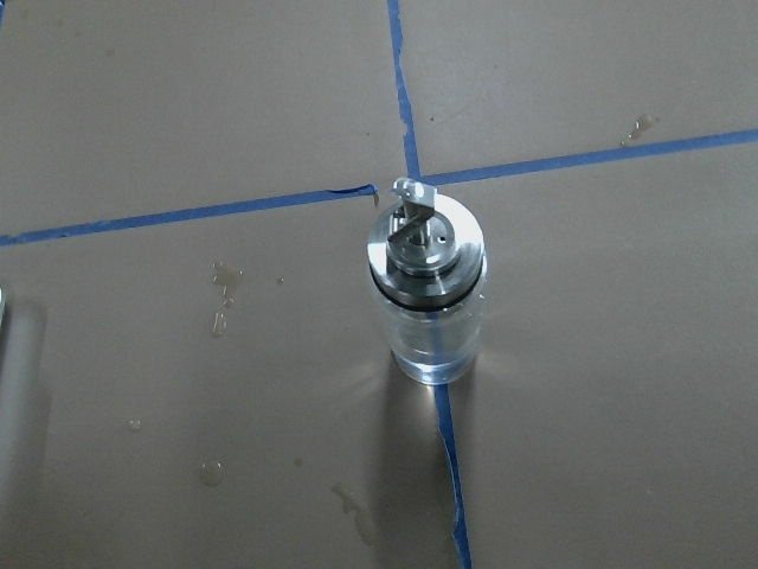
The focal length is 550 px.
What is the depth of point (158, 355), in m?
0.412
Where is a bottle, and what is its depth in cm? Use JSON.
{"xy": [428, 260], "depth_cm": 23.3}
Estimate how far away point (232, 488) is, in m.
0.373
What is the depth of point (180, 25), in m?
0.525
